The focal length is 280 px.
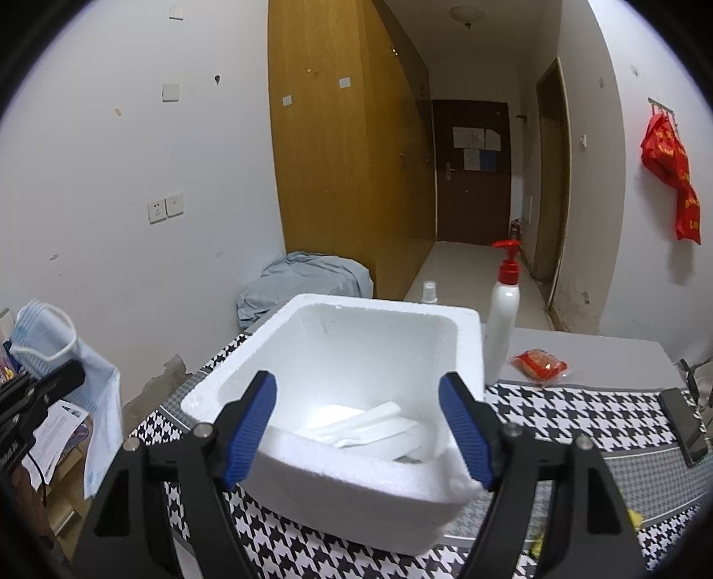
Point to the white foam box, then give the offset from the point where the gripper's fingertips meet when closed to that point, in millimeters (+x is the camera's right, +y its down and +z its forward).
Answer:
[276, 450], offset (-41, 36, -12)

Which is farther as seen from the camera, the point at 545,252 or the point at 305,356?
the point at 545,252

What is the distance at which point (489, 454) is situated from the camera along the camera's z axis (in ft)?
0.21

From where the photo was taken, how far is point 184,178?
2.992 ft

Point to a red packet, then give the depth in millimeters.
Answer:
(539, 363), 336 millimeters

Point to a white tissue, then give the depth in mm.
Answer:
(357, 428), 261 mm

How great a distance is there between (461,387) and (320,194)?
4.842ft

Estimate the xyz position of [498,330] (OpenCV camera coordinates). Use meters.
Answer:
(0.177, 0.034, 0.309)

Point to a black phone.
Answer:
[684, 426]

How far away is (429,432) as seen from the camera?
0.25 m

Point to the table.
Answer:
[579, 423]

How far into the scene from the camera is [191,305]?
3.507ft

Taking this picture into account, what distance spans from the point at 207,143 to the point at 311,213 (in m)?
0.71

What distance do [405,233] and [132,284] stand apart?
73.36 inches

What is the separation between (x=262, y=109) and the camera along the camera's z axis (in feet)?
3.95

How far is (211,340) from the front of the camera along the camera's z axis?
1.20 meters

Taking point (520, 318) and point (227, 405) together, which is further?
point (520, 318)

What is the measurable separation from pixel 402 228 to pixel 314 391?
183.7 cm

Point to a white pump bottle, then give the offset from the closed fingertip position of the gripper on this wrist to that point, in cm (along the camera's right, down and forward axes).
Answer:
(504,321), offset (18.0, -1.4, 17.2)

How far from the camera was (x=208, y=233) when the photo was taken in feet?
3.61

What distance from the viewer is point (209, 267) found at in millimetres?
1139

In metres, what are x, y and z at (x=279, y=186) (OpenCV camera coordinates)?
(-0.463, -0.699, 1.483)
